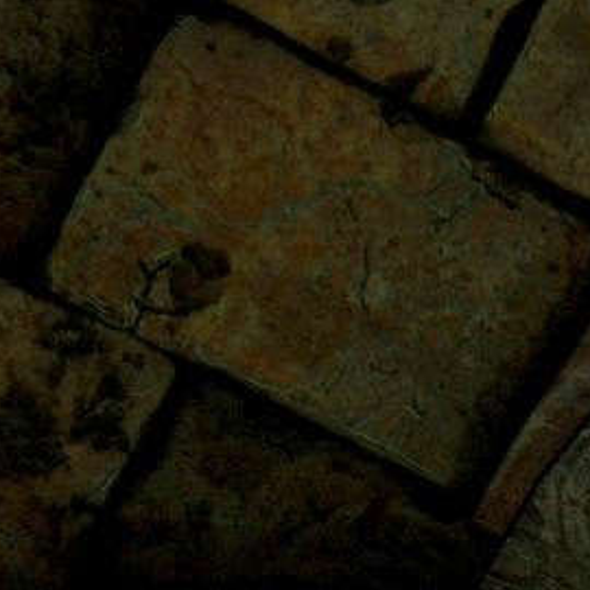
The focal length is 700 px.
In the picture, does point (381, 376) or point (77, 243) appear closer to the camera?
point (77, 243)

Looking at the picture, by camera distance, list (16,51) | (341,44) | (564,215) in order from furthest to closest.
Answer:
(564,215) > (341,44) > (16,51)

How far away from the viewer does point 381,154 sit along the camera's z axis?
144 cm

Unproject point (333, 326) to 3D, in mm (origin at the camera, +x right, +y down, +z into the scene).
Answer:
(69, 65, 1451)

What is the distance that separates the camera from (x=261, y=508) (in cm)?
145

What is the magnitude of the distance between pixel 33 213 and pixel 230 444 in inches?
24.3

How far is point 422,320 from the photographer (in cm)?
148

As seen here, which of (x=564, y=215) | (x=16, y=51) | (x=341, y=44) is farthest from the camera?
(x=564, y=215)

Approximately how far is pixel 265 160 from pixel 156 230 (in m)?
0.26

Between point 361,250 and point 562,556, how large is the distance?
77cm

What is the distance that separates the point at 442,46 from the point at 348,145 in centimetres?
26

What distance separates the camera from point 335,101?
1.42 metres

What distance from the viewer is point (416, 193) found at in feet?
4.79

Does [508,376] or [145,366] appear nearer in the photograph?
[145,366]

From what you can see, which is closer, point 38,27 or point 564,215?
point 38,27

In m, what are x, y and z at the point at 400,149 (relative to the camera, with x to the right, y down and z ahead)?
(0.20, -0.29, 1.45)

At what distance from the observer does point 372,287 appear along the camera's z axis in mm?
1458

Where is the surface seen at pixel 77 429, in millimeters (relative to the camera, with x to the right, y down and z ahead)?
(-450, 276, 1379)

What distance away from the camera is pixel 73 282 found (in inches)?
53.4

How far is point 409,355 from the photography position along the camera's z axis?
1.48 meters

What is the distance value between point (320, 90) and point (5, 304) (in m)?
0.76

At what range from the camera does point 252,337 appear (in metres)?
1.43

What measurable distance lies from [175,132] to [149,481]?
713mm
